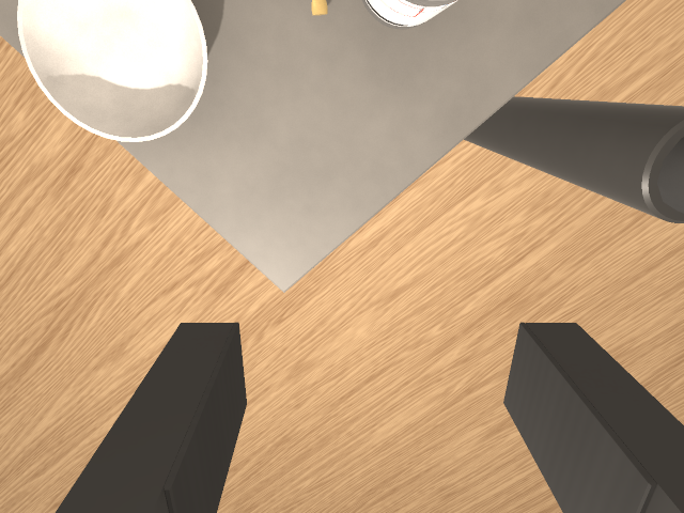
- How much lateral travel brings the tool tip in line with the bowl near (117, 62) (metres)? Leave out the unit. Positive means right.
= -0.165
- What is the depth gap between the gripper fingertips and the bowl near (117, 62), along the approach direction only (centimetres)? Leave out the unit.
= 24.9
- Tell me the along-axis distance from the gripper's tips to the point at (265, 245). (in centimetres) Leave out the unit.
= 25.5
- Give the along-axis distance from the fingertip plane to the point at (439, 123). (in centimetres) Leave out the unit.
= 25.6
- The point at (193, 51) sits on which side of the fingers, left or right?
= left
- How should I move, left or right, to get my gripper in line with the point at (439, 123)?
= right
